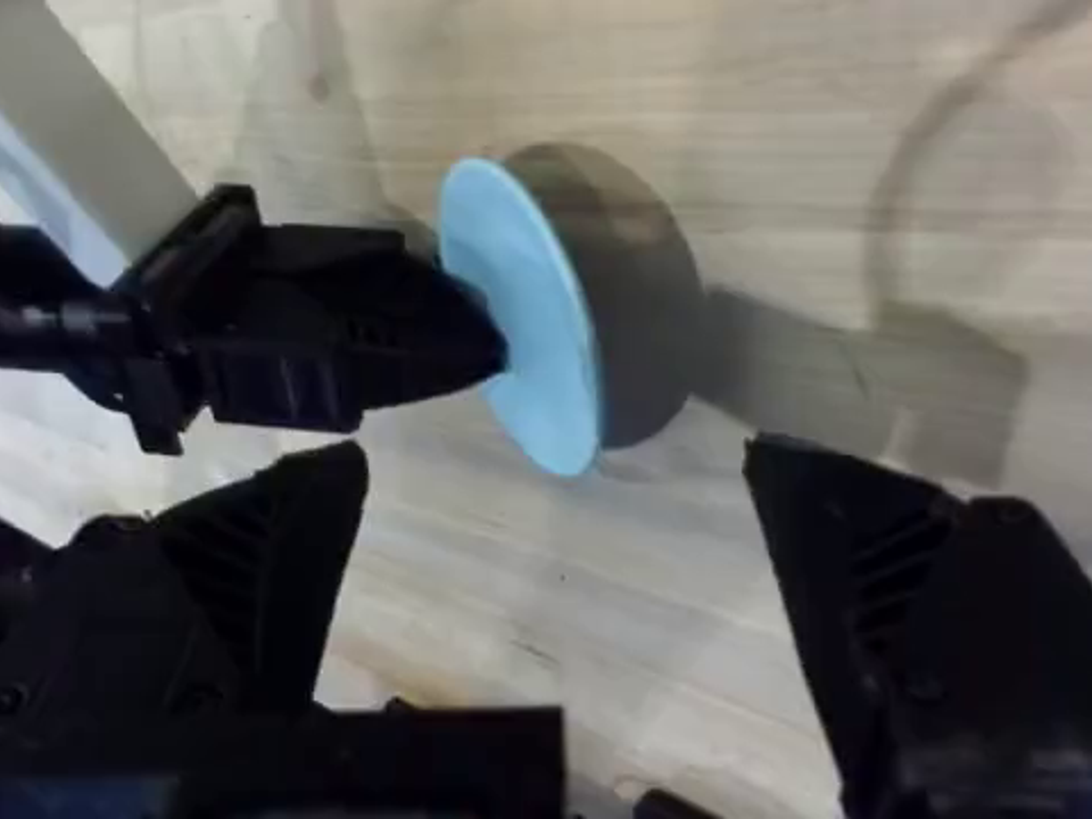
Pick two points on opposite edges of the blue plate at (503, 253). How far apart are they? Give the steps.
True size ≈ 11.0 cm
Edge pixels: (474, 161), (575, 475)
Size in pixels = √((575 - 474)² + (475 - 161)²) = 330 px
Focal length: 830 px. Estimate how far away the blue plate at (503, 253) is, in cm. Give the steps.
Depth = focal length × true size / size in pixels = 830 × 11.0 / 330 = 27.7 cm
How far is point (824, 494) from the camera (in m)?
0.158
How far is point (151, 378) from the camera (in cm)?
27.9
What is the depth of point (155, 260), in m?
0.286
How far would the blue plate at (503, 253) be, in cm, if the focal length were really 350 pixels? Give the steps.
Depth = focal length × true size / size in pixels = 350 × 11.0 / 330 = 11.7 cm
